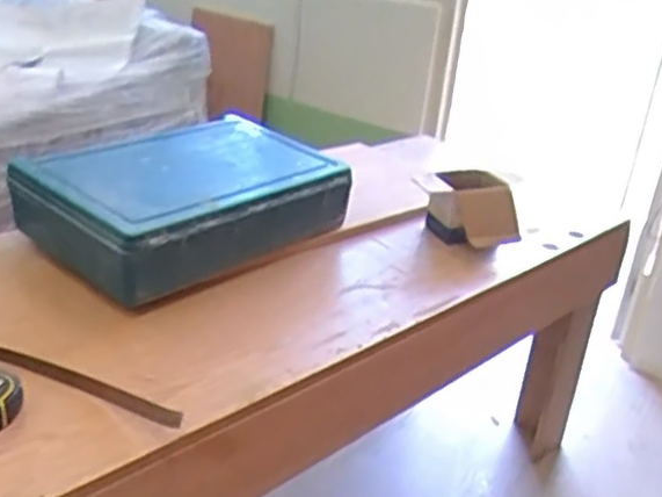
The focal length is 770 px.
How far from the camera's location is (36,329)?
1137 mm

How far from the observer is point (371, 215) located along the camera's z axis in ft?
5.03

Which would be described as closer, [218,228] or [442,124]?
[218,228]

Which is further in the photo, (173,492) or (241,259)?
(241,259)

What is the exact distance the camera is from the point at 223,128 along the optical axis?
5.141 feet

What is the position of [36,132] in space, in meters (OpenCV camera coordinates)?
(-0.779, -0.306, 2.075)

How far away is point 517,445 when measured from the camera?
79.98 inches

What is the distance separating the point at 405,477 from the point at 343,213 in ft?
2.42

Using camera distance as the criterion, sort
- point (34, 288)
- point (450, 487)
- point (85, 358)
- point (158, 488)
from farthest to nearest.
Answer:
point (450, 487)
point (34, 288)
point (85, 358)
point (158, 488)

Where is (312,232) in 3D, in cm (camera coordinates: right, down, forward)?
(-3.3, -2.8, 139.5)

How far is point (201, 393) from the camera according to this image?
97.9cm

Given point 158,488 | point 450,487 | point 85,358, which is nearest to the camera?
point 158,488

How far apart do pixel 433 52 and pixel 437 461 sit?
118.6cm

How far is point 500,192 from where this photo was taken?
1425 mm

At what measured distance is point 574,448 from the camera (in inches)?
80.19

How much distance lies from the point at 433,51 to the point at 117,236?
1.49 metres

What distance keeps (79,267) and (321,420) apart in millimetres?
464

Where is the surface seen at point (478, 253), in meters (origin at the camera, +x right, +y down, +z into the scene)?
(0.273, 0.010, 1.419)

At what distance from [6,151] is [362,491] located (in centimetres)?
122.2

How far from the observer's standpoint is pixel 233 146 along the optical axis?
1.45 metres

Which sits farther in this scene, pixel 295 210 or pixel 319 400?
pixel 295 210

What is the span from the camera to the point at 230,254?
1214 millimetres

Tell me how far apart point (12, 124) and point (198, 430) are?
4.667ft
